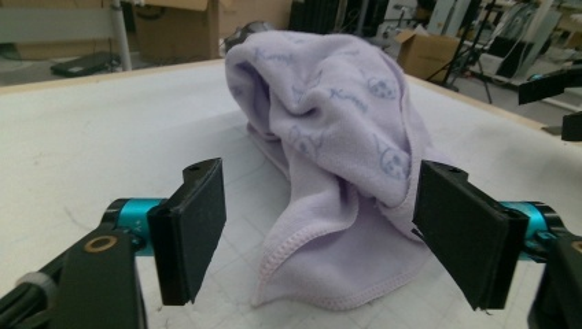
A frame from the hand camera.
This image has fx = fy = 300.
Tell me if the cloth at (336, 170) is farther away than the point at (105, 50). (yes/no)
No.
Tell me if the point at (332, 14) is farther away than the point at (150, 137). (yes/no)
Yes.
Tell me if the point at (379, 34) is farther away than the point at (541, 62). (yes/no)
Yes.
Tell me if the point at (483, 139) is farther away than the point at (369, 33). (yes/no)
No.
